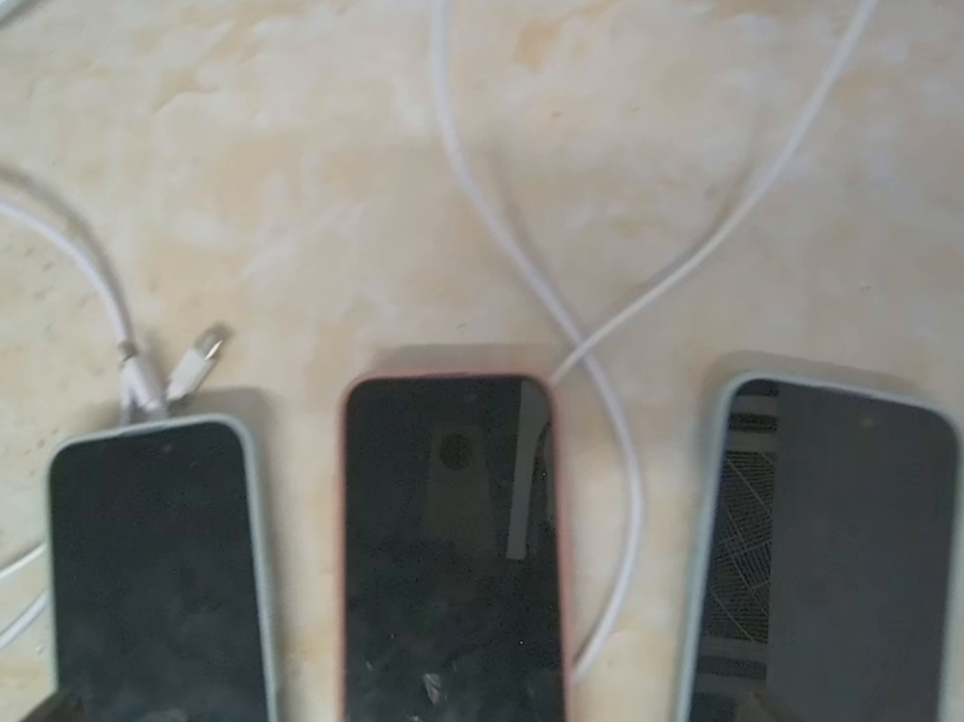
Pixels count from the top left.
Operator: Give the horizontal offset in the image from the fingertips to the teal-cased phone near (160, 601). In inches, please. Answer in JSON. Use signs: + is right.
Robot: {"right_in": -3.4}
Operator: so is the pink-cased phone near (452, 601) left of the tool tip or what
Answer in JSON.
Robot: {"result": false}
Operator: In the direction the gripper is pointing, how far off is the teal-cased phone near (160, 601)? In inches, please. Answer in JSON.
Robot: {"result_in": 3.6}
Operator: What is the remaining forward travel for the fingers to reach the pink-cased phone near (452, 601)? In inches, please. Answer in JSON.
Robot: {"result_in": 3.3}
